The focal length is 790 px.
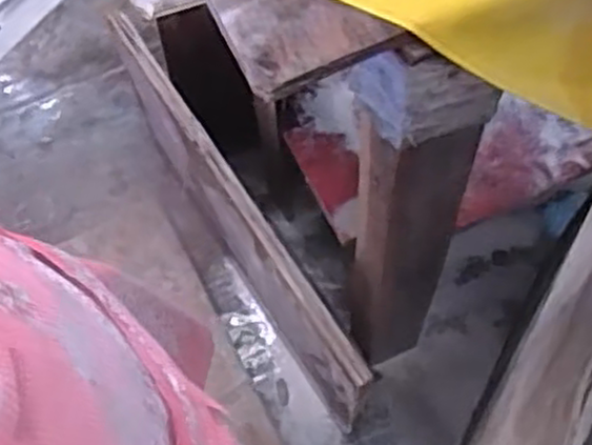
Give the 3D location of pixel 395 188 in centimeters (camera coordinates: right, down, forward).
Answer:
(8.6, -2.9, 68.4)

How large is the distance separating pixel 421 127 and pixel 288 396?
701 mm

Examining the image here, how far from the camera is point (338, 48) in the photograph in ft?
1.65

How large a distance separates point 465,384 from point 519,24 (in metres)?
0.75

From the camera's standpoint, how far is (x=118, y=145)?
53.94 inches

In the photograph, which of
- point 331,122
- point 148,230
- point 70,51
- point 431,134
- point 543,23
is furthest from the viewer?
point 70,51

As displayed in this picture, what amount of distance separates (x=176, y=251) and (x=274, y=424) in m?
0.32

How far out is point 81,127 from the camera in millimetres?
1394

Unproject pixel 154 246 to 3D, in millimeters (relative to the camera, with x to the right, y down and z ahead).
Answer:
(-234, 40, 1294)

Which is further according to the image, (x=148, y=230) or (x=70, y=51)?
(x=70, y=51)

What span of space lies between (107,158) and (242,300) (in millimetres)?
354

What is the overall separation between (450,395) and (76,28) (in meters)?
0.94

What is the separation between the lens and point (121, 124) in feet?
4.55

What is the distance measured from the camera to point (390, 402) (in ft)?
3.92

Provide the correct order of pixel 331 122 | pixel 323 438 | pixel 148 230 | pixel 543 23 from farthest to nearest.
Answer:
pixel 148 230 > pixel 323 438 > pixel 331 122 > pixel 543 23

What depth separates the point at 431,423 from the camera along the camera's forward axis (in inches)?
45.97

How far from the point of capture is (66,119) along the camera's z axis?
1.40 meters

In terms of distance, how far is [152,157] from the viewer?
1.34 metres

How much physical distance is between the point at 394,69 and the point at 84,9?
42.09 inches

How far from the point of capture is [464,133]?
2.169ft

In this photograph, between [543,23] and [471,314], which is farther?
[471,314]

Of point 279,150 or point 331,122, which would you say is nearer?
point 331,122

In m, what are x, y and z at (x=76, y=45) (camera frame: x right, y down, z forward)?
(-0.408, -0.328, 1.463)
